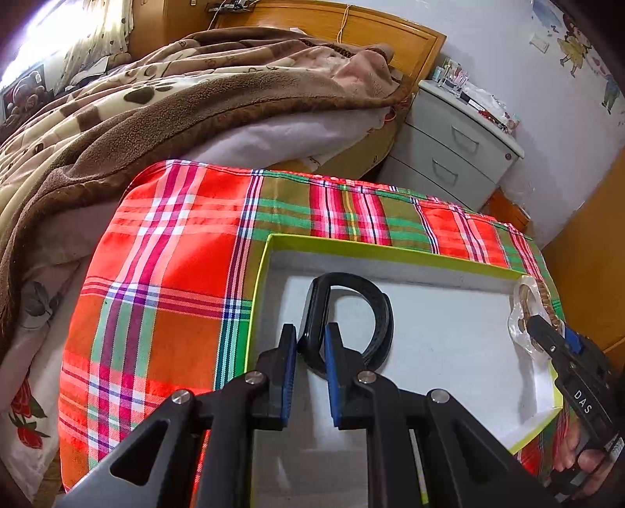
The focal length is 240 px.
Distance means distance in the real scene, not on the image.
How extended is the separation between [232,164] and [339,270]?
0.783ft

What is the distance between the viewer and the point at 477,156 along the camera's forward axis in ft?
1.834

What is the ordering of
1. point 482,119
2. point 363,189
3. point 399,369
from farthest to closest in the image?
1. point 482,119
2. point 363,189
3. point 399,369

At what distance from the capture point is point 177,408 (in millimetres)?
55

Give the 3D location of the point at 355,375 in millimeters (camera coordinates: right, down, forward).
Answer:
(16, 36, 75)

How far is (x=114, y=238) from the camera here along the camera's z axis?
142mm

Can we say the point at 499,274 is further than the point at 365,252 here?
Yes

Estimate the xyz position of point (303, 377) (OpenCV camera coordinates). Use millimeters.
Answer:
(-3, 60, 123)

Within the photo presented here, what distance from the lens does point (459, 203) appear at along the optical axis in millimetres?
700

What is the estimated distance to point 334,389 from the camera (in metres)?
0.074

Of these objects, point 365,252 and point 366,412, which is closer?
point 366,412

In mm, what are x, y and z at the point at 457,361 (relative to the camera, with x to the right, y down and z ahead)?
(109, 68, 143)

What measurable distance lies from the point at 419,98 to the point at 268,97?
0.521m

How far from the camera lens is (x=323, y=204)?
19.5 centimetres

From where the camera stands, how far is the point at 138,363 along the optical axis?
0.103m

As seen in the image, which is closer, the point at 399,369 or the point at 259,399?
the point at 259,399

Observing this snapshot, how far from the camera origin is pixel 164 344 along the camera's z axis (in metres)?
0.113

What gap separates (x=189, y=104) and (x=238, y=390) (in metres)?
0.352

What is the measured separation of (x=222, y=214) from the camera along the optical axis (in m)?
0.163

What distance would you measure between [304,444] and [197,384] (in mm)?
66

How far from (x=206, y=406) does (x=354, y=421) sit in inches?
1.82

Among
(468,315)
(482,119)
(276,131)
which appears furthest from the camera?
(482,119)

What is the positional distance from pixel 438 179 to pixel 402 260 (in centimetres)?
72.7
